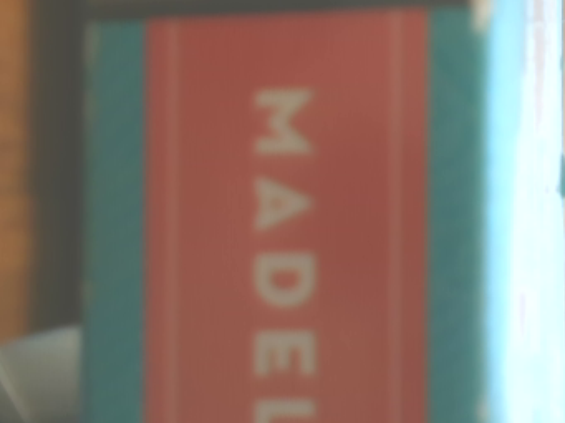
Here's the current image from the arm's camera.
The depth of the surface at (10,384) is 202 centimetres.
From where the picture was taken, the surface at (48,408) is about 204 centimetres away.
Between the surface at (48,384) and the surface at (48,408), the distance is 8 centimetres.
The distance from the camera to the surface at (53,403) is 203 centimetres.
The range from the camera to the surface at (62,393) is 200 centimetres.
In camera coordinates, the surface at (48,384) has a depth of 199 centimetres.
